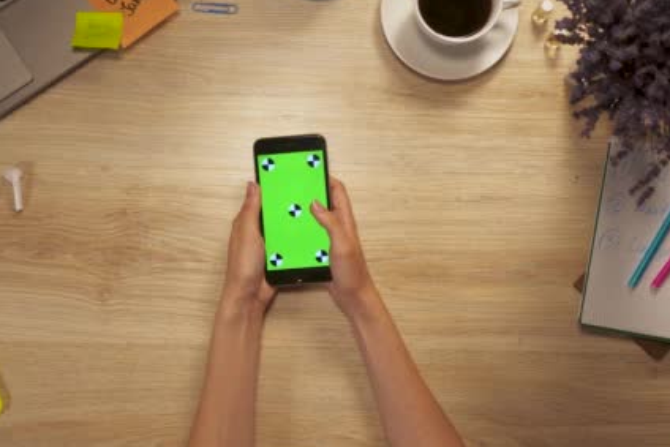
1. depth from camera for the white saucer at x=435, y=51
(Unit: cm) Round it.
Approximately 91 centimeters.
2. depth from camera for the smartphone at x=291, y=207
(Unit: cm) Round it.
Approximately 92 centimeters.
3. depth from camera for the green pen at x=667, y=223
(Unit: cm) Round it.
Approximately 90 centimeters.
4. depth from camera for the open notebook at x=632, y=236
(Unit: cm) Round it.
Approximately 91 centimeters.
